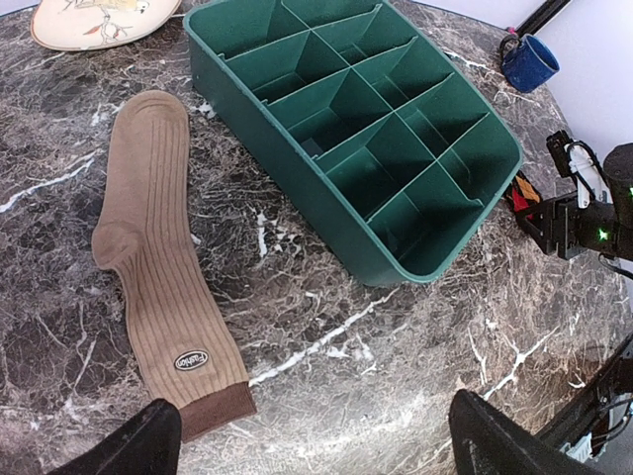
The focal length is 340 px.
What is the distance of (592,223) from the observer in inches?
11.07

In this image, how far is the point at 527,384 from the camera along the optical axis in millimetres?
331

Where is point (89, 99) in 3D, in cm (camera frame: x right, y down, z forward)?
(-22.4, -14.3, 27.8)

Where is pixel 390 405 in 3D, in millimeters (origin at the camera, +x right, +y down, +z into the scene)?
(75, 153, 280)

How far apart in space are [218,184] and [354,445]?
10.37 inches

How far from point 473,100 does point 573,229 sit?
0.185m

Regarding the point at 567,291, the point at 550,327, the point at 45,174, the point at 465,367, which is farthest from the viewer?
the point at 567,291

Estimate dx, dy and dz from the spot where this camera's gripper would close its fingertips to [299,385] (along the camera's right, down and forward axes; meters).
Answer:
(-0.010, 0.068, 0.172)

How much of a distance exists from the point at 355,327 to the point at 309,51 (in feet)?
0.906

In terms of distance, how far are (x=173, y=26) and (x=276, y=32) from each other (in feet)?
0.425

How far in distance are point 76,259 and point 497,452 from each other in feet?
0.982

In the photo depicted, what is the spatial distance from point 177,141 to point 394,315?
0.258m

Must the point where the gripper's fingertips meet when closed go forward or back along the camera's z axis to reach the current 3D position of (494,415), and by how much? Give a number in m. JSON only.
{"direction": "back", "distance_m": 0.021}

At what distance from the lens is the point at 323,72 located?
0.321m

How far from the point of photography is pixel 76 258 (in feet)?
0.784

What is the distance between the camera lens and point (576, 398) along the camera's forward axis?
0.352m

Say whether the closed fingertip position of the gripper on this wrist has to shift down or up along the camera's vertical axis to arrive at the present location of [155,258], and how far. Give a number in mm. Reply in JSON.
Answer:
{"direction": "up", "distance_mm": 38}

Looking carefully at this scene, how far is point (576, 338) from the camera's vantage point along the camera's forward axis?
0.380 meters

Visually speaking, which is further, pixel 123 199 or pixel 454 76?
pixel 454 76

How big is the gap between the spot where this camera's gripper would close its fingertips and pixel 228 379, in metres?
0.175

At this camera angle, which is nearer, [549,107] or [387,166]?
[387,166]

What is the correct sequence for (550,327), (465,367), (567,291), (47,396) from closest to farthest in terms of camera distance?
(47,396), (465,367), (550,327), (567,291)

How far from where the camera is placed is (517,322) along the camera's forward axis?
35.1 centimetres

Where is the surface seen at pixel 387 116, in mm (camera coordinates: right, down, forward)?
(71, -110, 286)

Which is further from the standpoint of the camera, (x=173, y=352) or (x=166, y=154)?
(x=166, y=154)

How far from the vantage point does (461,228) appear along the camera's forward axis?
272 millimetres

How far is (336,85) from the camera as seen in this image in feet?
1.021
